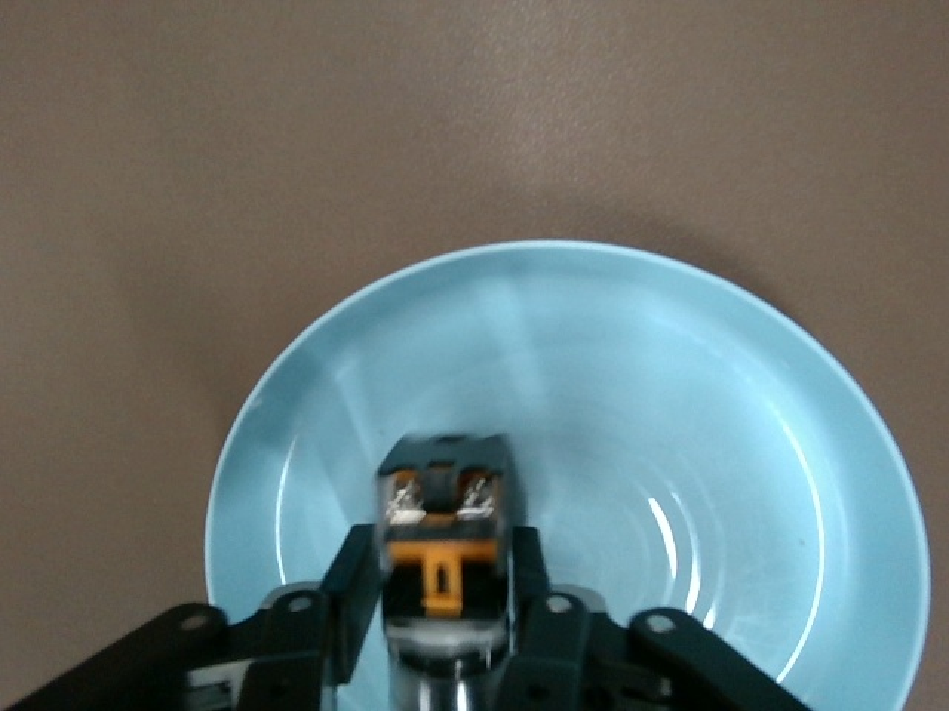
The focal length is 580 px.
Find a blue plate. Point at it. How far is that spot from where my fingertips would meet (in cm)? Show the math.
Where the fingertips would meet: at (443, 578), depth ≈ 16.4 cm
Blue plate: at (709, 473), depth ≈ 15.5 cm
Forward = object depth - fingertip depth = 15.5 - 16.4 = -0.9 cm
Right of the fingertips ≈ 7.3 cm
Down from the fingertips ≈ -3.2 cm
Straight-line distance = √(forward² + right² + down²) = √((-0.9)² + 7.3² + (-3.2)²) = 8.0 cm
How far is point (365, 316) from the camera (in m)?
0.148
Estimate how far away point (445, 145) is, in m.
0.150
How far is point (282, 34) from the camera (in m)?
0.149
